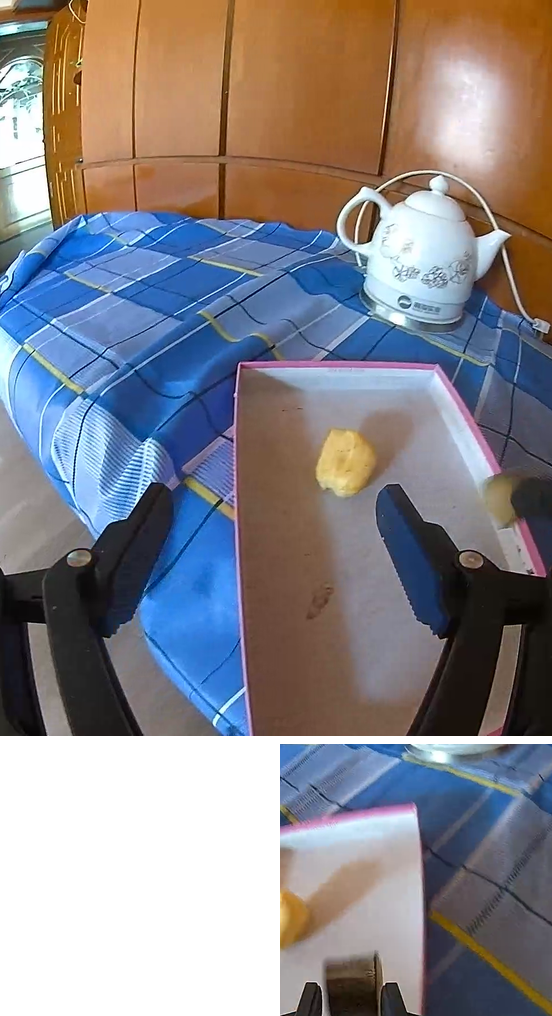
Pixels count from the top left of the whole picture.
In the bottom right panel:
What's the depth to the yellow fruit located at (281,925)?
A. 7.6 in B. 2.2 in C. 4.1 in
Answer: A.
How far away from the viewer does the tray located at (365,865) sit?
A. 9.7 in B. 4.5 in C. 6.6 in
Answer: A.
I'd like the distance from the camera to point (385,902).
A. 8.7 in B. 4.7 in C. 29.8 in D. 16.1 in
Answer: A.
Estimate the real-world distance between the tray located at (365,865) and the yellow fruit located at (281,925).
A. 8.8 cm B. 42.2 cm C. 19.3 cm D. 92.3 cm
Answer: A.
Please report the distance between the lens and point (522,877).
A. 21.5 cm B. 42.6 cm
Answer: A.
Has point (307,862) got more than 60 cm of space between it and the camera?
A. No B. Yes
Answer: A.
